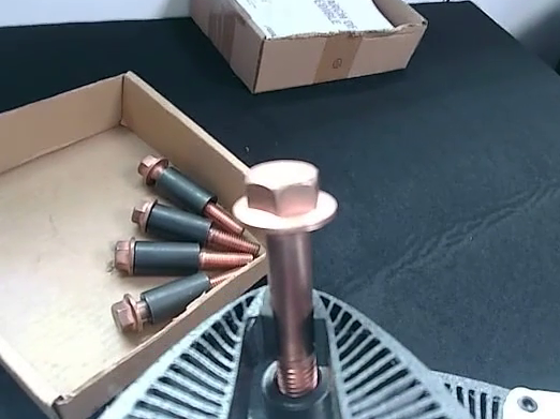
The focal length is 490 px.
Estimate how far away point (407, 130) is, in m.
0.455
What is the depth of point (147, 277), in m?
0.265
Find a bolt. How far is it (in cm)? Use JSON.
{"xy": [284, 217], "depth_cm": 9.7}
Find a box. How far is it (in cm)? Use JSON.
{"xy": [277, 63], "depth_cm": 39.2}
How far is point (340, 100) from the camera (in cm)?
44.7
